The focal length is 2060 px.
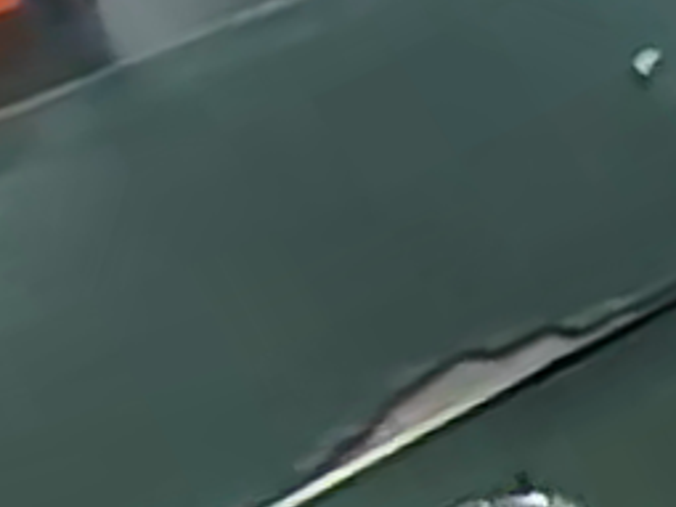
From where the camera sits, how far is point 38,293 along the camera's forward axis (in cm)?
89.7

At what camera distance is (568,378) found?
0.796 metres

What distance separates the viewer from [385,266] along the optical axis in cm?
100.8

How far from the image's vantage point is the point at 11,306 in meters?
0.891

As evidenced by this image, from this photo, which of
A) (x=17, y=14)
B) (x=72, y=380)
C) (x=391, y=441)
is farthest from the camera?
(x=17, y=14)

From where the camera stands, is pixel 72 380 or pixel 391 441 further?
pixel 72 380

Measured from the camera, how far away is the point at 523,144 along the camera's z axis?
1.017 m

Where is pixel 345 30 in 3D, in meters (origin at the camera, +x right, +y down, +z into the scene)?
(0.004, -0.110, 1.015)

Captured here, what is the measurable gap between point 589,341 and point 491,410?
0.050 meters

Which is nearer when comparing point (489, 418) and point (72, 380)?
point (489, 418)

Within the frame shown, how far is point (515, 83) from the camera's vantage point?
3.328 feet

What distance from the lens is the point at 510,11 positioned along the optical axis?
101.9cm

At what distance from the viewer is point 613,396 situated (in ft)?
2.610

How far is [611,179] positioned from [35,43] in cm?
29.0

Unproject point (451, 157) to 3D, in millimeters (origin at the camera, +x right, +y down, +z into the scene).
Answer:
(56, -47, 1012)

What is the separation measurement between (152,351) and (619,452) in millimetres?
246

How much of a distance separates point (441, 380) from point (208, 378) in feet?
0.586

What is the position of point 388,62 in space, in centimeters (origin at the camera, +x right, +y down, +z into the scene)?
(2.5, -9.4, 101.3)

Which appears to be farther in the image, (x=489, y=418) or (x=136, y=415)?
(x=136, y=415)

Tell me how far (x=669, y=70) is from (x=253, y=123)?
8.20 inches

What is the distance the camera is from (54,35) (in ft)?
3.311

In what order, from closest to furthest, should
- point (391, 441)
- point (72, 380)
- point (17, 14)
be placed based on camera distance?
1. point (391, 441)
2. point (72, 380)
3. point (17, 14)

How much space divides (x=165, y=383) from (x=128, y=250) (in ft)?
0.203
